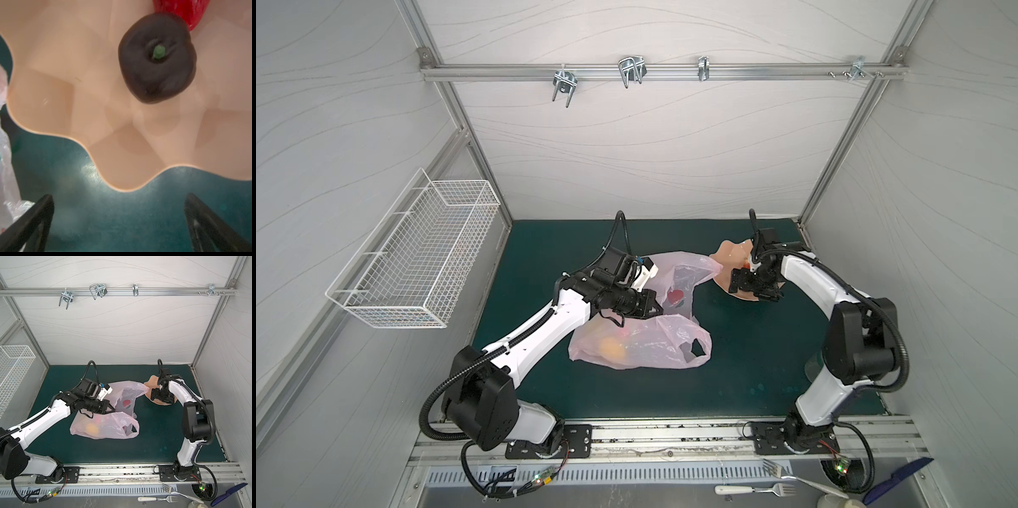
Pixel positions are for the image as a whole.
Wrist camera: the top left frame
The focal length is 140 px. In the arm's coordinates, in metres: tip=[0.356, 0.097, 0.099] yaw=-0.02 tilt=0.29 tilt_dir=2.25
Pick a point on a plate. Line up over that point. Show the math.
Plate: at (63, 109)
Where the gripper would land: (118, 186)
Error right in the image ≈ -0.055 m
Error up in the image ≈ 0.052 m
Image right, in the arm's axes = (cos(yaw), sin(yaw)) = (cos(-0.02), sin(-0.02)) = (1.000, -0.020)
Image up, in the arm's axes = (-sin(yaw), cos(yaw)) = (0.020, 1.000)
Move = error right · image right + error up · image up = -0.055 · (1.000, -0.020) + 0.052 · (0.020, 1.000) = (-0.054, 0.053) m
Target = tip + move = (0.356, 0.097) + (-0.054, 0.053) = (0.302, 0.150) m
Distance to move = √((-0.054)² + 0.053²) = 0.076 m
Already lined up (within 0.02 m)? 0.076 ≥ 0.02, so no
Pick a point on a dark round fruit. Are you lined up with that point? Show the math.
Dark round fruit: at (156, 59)
Where the gripper would land: (118, 186)
Error right in the image ≈ 0.023 m
Error up in the image ≈ 0.087 m
Image right, in the arm's axes = (cos(yaw), sin(yaw)) = (cos(-0.02), sin(-0.02)) = (1.000, -0.020)
Image up, in the arm's axes = (-sin(yaw), cos(yaw)) = (0.020, 1.000)
Move = error right · image right + error up · image up = 0.023 · (1.000, -0.020) + 0.087 · (0.020, 1.000) = (0.025, 0.087) m
Target = tip + move = (0.356, 0.097) + (0.025, 0.087) = (0.381, 0.184) m
Distance to move = √(0.025² + 0.087²) = 0.091 m
Lined up (within 0.02 m)? 0.091 ≥ 0.02, so no
